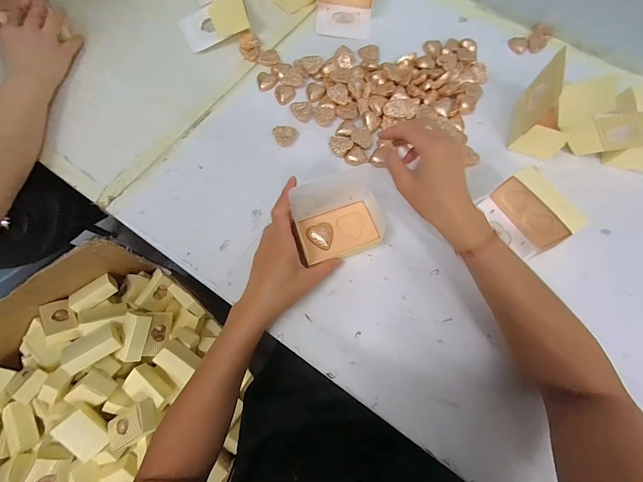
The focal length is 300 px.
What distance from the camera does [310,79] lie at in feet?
1.609

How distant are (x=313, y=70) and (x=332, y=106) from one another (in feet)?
0.232

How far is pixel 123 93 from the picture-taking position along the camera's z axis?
46.2cm

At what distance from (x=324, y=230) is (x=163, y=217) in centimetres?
21.7

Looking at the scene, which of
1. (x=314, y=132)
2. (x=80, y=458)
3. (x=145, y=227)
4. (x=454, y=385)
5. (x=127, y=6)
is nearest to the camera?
(x=454, y=385)

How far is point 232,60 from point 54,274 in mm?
674

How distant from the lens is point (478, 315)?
1.248 feet

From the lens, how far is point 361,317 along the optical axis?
37.3 centimetres

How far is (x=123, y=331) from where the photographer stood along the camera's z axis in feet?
2.280

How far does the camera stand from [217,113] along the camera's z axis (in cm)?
46.5

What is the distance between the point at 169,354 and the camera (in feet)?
2.235

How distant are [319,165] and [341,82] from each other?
0.141 m

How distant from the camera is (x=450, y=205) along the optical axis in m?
0.305

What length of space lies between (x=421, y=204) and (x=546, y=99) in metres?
0.265

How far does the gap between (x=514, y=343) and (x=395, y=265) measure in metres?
0.149

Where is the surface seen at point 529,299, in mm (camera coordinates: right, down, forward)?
(203, 57, 300)

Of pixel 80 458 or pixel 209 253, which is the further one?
pixel 80 458

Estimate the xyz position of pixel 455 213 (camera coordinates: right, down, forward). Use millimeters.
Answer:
(133, -28, 303)

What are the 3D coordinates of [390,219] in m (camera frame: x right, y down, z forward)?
(0.095, -0.030, 0.419)

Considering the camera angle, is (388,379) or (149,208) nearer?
(388,379)

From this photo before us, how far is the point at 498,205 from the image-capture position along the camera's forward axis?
434 millimetres

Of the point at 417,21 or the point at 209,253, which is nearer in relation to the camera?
the point at 209,253

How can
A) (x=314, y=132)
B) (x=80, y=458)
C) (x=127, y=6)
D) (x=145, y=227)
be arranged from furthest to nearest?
(x=80, y=458) > (x=127, y=6) > (x=314, y=132) > (x=145, y=227)
